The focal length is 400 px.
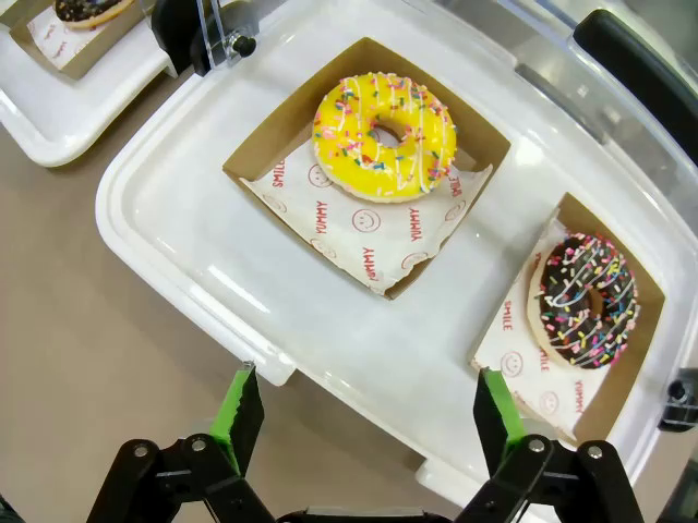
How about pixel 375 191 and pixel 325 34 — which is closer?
pixel 375 191

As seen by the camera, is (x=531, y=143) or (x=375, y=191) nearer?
(x=375, y=191)

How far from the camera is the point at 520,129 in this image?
283mm

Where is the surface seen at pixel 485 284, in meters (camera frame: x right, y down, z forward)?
(0.093, 0.010, 0.259)

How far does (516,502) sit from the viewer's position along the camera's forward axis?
70 millimetres

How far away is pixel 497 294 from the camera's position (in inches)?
10.21

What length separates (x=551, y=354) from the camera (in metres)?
0.24

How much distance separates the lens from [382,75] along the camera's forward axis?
0.799 feet

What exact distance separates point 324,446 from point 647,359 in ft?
0.88

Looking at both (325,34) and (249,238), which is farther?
(325,34)

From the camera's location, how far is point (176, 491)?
89 millimetres

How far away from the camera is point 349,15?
0.28 metres

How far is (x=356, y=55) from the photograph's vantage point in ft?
0.83

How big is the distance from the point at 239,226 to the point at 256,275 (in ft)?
0.11

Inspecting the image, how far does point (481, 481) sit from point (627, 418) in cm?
13.7

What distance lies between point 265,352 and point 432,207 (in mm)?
139

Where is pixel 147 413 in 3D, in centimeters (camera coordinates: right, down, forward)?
(-13.4, 9.5, 22.7)

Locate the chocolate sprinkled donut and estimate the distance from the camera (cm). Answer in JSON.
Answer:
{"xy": [588, 300], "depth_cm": 22.7}

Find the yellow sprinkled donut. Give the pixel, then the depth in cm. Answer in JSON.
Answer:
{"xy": [384, 121], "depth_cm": 24.8}
